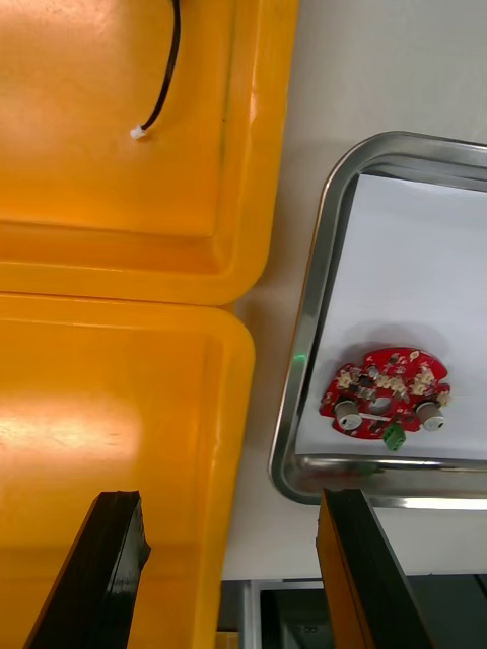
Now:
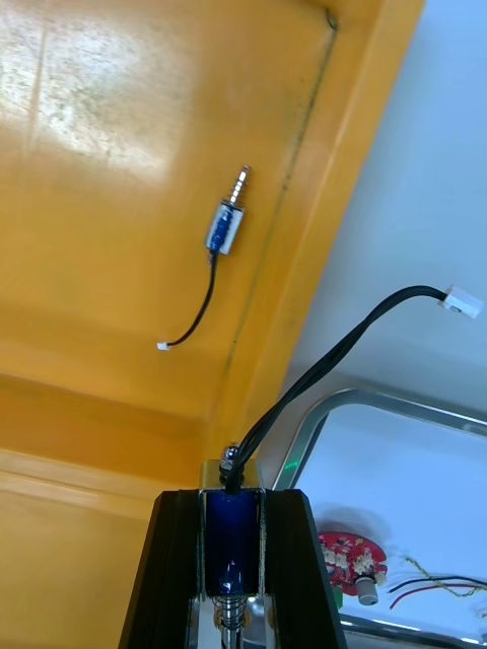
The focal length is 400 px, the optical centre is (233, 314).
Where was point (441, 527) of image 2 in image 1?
out of view
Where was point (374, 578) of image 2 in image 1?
[437, 401]
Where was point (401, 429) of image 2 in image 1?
[444, 207]
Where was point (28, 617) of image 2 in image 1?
[65, 513]
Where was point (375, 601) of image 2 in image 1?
[443, 423]
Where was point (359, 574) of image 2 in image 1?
[420, 397]
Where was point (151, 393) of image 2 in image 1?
[139, 210]
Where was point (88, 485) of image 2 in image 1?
[75, 291]
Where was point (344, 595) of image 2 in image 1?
[406, 432]
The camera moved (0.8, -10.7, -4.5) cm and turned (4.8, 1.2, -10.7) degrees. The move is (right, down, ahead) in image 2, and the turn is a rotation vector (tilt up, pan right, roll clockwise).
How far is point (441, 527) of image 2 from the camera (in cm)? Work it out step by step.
Same point in image 1: out of view, so can't triangulate
Depth by eye ~ 33.1 cm
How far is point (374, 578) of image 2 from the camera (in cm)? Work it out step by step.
Same point in image 1: (437, 401)
Lens distortion: small
Corrected for the turn = (437, 401) rotated by (-4.8, -1.2, 10.7) degrees = (409, 472)
Shift in y = 472 - 578 = -106 px
Pixels from centre = 472 - 314 = 158 px
Depth = (focal length * move down - pixels from centre * move ahead) / shift = (400 * (-10.7) - 158 * (-4.5)) / (-106) = (-4280 - (-711)) / (-106) = -3569 / (-106) = 33.7 cm
